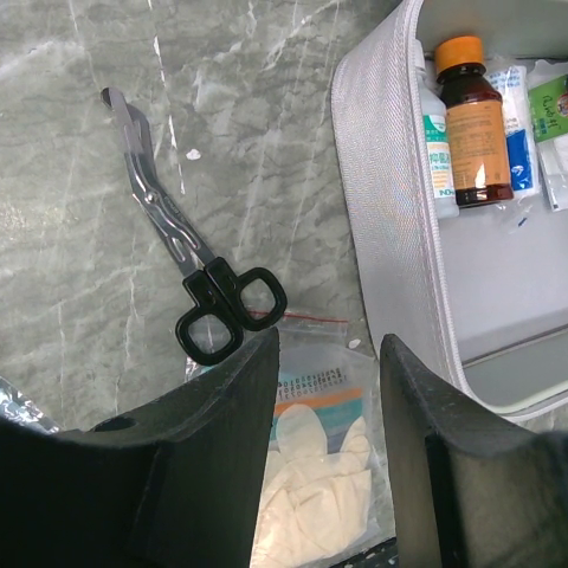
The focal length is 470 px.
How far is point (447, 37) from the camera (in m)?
0.271
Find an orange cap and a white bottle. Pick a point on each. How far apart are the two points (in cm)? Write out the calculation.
Orange cap: pixel (463, 50), depth: about 27.0 cm
White bottle: pixel (434, 109), depth: about 24.3 cm
Gap in the image plane: about 5.1 cm
Depth gap = 27.0 - 24.3 = 2.7 cm
Distance = sqrt(gap in the image plane^2 + depth gap^2) = sqrt(5.1^2 + 2.7^2) = 5.8 cm
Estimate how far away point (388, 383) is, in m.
0.118
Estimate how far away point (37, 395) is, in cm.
21.7
